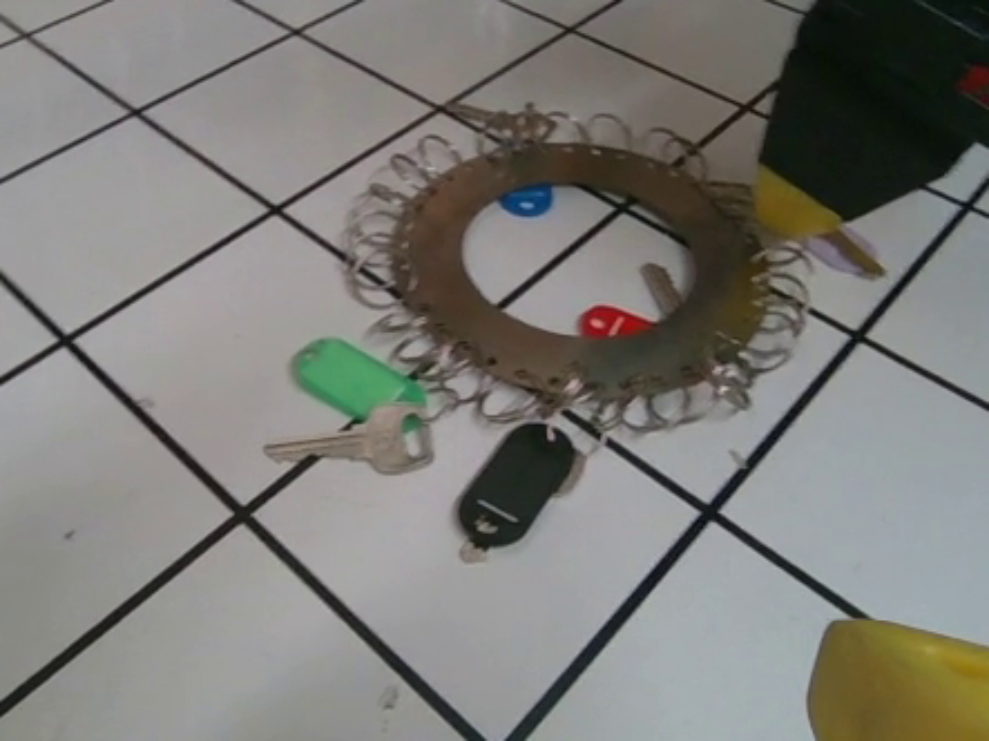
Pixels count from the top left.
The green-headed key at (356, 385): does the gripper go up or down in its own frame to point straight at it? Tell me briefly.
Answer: It's down.
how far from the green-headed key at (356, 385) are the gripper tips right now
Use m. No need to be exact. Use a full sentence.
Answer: Measured from the fingertips, the green-headed key at (356, 385) is 0.20 m away.
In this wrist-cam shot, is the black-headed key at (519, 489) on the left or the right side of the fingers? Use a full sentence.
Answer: Horizontally, the black-headed key at (519, 489) is offset from the gripper to the right.
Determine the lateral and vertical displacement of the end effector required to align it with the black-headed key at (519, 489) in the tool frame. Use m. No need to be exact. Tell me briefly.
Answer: Go 0.04 m right and 0.09 m down.
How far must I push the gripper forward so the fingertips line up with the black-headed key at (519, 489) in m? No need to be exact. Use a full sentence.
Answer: Along the gripper's pointing direction, the black-headed key at (519, 489) lies ahead of the fingertips by 0.15 m.
